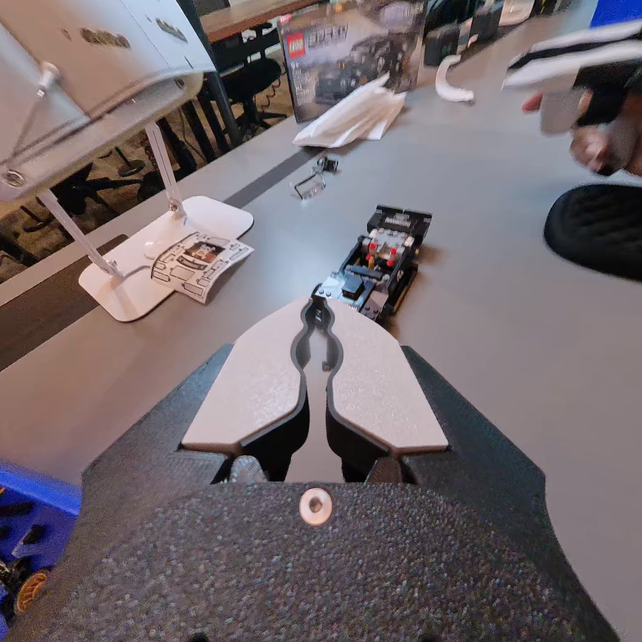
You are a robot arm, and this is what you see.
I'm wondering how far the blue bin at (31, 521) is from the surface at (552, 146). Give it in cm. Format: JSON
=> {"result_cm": 69.8}
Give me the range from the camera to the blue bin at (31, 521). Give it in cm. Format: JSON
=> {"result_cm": 20.7}
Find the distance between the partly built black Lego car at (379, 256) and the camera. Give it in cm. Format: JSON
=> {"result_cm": 29.1}
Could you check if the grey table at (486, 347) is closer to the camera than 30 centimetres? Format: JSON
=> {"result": true}
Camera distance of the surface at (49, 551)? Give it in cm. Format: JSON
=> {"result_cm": 19.4}
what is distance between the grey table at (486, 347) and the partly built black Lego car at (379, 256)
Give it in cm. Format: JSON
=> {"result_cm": 13.6}
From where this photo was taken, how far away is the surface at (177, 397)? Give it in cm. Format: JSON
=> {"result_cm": 7.4}
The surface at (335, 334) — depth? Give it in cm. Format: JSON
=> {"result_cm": 10.0}
